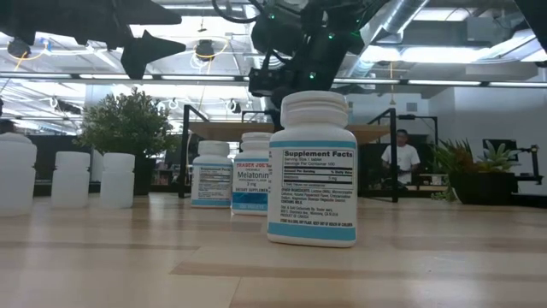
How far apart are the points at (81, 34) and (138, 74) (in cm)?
9.1
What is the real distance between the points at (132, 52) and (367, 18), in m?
0.360
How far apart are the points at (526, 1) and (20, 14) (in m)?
0.692
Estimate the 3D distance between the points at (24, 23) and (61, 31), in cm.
4.4
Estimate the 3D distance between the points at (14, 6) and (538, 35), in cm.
71.5
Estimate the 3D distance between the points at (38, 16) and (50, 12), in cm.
1.9
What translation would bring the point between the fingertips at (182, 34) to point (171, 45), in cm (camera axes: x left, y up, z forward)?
2.4, -0.9, 2.0
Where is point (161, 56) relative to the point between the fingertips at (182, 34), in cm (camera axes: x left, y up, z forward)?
4.0, -2.5, 1.9
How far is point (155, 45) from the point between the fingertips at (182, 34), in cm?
5.2
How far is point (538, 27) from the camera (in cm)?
39.6
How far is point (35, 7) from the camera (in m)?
0.362
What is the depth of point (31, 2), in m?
0.360
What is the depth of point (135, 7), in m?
0.372
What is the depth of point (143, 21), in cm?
37.2
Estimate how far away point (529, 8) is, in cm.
39.5
